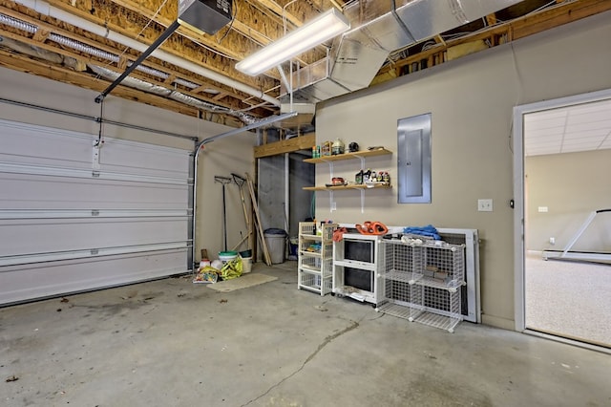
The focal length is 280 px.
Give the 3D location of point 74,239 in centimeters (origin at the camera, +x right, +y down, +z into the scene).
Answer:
(-331, 51, 396)

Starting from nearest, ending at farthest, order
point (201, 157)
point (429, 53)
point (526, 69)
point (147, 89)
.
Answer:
point (526, 69)
point (429, 53)
point (147, 89)
point (201, 157)

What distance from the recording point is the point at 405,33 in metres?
2.60

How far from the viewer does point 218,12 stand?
6.62 feet

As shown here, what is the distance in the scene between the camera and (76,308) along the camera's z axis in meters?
3.38

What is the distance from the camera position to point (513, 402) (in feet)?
5.67

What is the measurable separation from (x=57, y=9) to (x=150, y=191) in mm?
2753

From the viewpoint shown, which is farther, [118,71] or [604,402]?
[118,71]

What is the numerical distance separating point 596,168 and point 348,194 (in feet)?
21.3

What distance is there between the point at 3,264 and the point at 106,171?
64.9 inches

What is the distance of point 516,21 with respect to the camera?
282 cm

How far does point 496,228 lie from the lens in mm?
2932

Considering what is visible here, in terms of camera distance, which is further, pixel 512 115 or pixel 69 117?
pixel 69 117

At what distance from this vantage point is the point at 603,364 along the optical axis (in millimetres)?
2168

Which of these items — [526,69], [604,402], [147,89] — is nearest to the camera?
[604,402]

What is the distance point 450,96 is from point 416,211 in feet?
4.71

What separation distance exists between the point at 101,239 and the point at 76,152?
1.32 metres

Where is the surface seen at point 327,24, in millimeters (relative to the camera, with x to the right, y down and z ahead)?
(186, -1485, 2291)

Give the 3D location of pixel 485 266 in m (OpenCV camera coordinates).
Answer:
(1.95, 0.68, 2.99)

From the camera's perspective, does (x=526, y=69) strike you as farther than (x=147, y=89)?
No

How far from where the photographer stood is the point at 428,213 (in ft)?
11.3

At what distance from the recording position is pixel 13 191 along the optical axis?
3.53m

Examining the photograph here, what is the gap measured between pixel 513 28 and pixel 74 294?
635 cm
